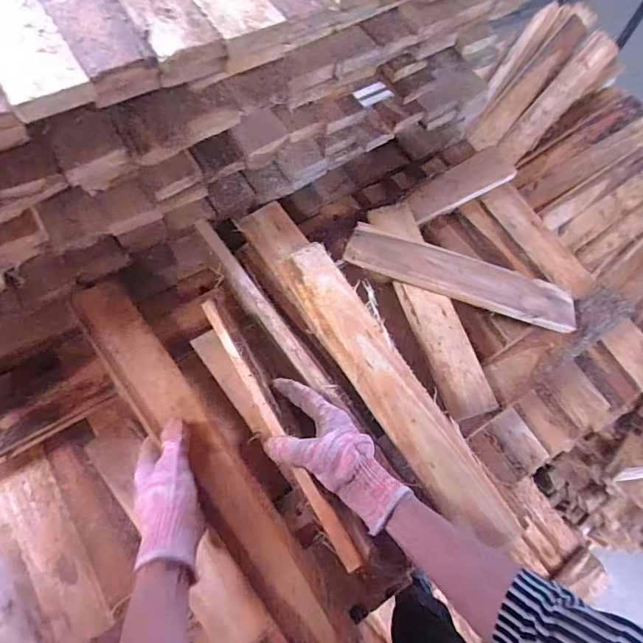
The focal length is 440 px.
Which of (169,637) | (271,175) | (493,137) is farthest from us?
(493,137)

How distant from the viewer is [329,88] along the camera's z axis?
0.542m

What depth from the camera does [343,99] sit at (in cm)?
62.6

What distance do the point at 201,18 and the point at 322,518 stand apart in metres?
0.493

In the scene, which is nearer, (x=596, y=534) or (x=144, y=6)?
(x=144, y=6)

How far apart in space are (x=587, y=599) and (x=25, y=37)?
5.152 ft

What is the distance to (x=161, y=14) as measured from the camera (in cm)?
41.1

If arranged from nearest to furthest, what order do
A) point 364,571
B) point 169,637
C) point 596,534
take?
point 169,637
point 364,571
point 596,534

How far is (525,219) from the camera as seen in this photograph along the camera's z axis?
2.523 ft

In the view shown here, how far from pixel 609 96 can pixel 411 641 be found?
132.9cm

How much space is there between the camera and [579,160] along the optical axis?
1113 millimetres

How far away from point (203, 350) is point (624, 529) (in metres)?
1.380

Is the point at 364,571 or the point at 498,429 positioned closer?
the point at 364,571

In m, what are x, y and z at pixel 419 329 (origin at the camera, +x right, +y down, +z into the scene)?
(0.136, 0.011, 0.605)

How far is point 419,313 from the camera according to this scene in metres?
0.613

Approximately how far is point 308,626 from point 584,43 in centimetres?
143.8

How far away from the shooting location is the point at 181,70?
410 millimetres

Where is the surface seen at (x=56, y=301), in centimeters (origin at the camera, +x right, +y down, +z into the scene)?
(-34.0, -2.5, 56.2)

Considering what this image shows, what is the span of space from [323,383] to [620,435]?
3.295 ft

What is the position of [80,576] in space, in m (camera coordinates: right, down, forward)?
(-0.285, 0.302, 0.519)

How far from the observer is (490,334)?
0.674 meters

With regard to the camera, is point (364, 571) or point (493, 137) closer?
point (364, 571)

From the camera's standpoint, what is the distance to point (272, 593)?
43.6cm
